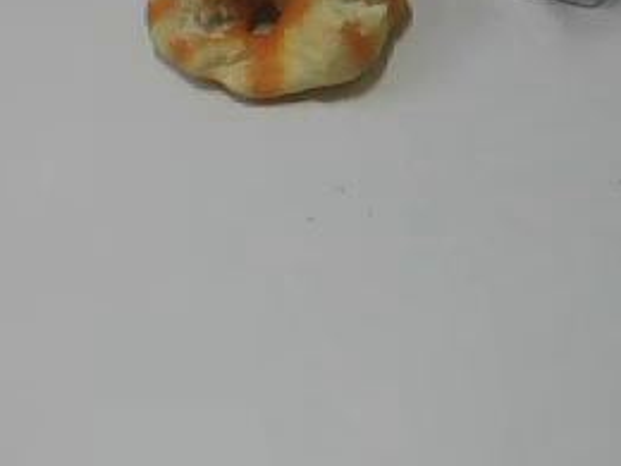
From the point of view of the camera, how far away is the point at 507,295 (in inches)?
16.48

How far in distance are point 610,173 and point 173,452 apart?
0.648ft

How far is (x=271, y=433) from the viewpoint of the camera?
386mm

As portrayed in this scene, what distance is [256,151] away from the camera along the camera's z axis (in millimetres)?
467

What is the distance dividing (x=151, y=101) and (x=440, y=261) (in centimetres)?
14.3

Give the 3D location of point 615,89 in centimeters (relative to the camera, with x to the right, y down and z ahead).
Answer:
(12.2, -5.8, 48.1)

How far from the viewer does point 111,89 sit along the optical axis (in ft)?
1.614

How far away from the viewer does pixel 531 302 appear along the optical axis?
1.365ft

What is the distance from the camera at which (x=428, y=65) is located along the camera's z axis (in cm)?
49.5

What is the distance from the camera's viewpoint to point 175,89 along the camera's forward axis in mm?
491

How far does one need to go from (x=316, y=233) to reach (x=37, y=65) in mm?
153

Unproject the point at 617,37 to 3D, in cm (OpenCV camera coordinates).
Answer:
(12.8, -8.2, 50.1)

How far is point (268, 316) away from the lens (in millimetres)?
415

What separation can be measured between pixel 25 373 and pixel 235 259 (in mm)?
87

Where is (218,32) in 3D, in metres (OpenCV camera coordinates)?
(-0.038, -0.083, 0.484)

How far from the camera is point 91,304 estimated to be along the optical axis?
42.1cm

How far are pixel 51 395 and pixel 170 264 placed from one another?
0.221 feet

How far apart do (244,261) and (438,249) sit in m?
0.071
